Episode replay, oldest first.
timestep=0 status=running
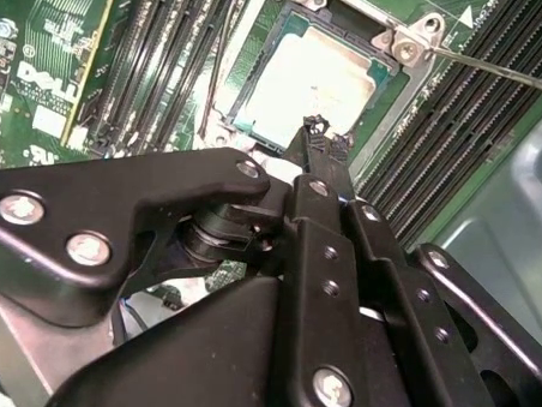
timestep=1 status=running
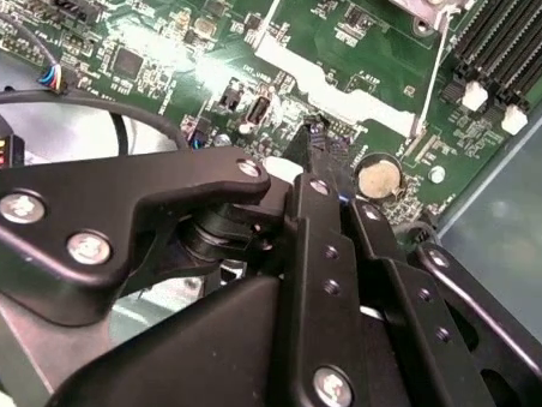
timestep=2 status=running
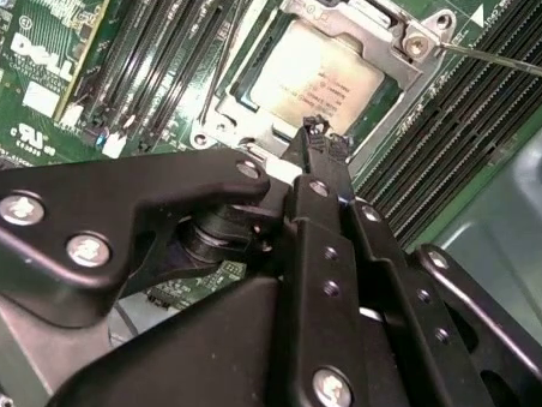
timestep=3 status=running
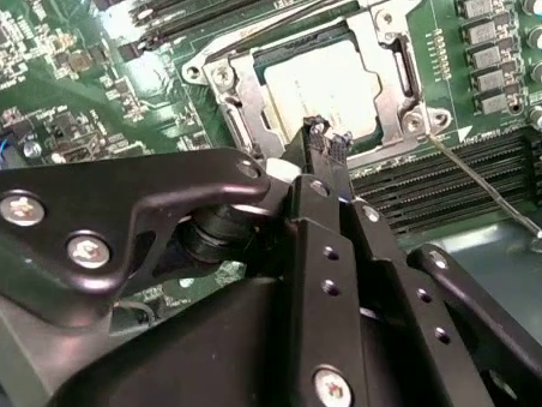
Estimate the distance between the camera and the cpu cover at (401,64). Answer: Close to 7.5in.
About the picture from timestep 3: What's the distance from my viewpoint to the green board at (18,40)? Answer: About 7.7in from the camera.
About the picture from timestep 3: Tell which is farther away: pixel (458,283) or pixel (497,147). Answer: Pixel (497,147), I'd say.
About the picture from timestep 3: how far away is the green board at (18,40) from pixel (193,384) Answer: approx 7.4in
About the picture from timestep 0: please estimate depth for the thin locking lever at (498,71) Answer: That's 5.4in.
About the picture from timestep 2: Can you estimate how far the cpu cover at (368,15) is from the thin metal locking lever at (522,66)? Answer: It comes to 2.3in.
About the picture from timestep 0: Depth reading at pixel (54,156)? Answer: That's 8.7in.
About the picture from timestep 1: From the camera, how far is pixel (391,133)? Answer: The camera is 8.3in from pixel (391,133).
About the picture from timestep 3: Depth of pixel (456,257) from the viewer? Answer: I'd estimate 9.2in.
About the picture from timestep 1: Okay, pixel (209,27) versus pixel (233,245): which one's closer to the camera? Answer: I'd say pixel (233,245).
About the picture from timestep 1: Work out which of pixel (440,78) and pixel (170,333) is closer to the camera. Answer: Pretty sure it's pixel (170,333).
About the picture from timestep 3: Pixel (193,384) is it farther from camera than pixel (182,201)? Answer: No
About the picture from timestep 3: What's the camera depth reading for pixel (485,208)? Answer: Estimated at 8.9in.
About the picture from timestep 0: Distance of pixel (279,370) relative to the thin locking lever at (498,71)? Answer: Around 4.5in, point to point.
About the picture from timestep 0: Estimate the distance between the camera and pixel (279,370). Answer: Pixel (279,370) sits about 2.7in away.
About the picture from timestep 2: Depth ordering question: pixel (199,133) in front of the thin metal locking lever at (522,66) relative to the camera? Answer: No
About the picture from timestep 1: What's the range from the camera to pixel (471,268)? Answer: Maybe 7.9in.
